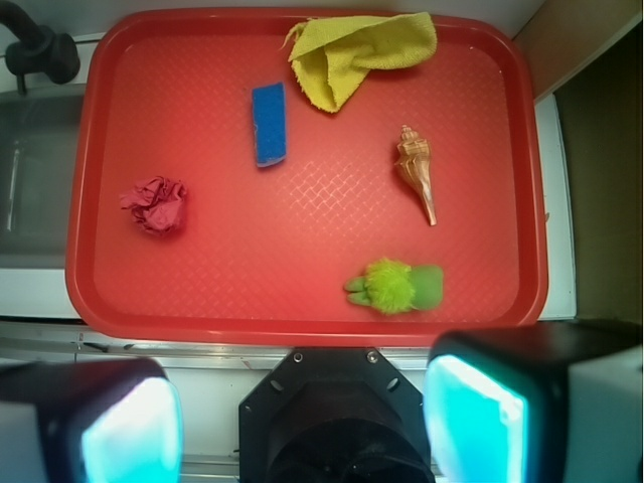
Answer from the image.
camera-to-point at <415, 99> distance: 30.1cm
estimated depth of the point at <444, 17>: 29.8cm
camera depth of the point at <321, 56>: 28.1cm
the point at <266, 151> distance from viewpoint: 27.1cm
